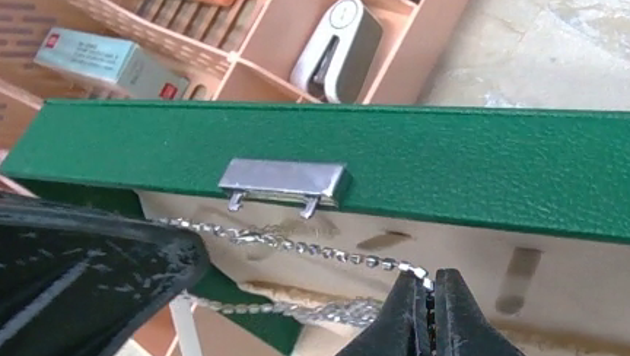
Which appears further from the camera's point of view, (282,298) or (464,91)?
(464,91)

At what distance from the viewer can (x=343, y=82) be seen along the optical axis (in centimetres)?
38.5

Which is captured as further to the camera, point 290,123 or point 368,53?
point 368,53

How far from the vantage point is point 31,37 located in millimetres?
556

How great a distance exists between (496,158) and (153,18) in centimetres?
51.5

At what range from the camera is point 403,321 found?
0.104m

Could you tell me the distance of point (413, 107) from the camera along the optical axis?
0.140 metres

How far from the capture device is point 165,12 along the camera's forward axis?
580 mm

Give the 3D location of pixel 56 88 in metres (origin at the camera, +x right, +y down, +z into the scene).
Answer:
(-0.204, -0.071, 0.564)

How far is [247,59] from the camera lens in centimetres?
38.3

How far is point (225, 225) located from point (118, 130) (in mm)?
39

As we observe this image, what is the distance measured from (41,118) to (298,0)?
0.687ft

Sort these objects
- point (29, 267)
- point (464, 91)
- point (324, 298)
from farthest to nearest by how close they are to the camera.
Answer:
1. point (464, 91)
2. point (324, 298)
3. point (29, 267)

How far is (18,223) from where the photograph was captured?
0.485ft

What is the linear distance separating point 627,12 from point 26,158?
1.019 feet

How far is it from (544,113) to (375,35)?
0.287 meters

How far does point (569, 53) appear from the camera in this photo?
0.357 meters

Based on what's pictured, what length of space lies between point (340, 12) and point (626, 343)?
0.907 ft

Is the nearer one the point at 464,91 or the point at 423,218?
the point at 423,218

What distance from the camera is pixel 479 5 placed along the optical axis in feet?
1.328

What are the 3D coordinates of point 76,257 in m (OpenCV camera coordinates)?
(-0.054, 0.019, 0.159)

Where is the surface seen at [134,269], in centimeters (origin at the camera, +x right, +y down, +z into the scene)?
(-4.4, 2.3, 17.1)

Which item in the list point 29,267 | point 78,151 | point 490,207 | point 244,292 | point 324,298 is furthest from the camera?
point 244,292
